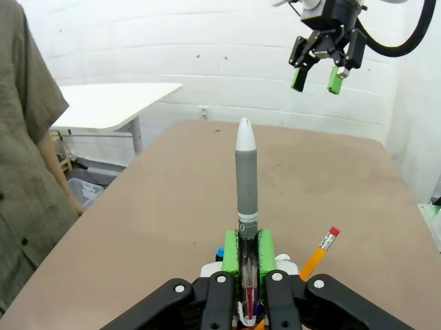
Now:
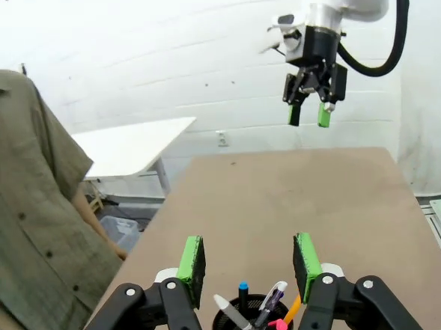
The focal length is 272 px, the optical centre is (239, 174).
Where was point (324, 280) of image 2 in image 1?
on the gripper
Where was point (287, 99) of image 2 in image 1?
[293, 62]
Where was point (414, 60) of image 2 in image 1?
[414, 69]
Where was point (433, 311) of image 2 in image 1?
[432, 314]
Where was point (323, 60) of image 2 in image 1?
[342, 25]
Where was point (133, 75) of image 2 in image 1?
[125, 36]
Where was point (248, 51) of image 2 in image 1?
[247, 29]
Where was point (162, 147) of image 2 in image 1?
[143, 106]
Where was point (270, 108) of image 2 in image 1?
[258, 90]
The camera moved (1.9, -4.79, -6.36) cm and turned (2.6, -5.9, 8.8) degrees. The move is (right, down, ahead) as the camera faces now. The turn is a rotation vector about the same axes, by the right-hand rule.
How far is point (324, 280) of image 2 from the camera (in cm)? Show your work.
Same point in image 1: it moves with the camera, so can't triangulate
Depth by eye ≈ 9.7 cm
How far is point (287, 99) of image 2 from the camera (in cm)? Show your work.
Same point in image 1: (293, 62)
Lens distortion: too large to triangulate
Depth by eye ≈ 49.8 cm
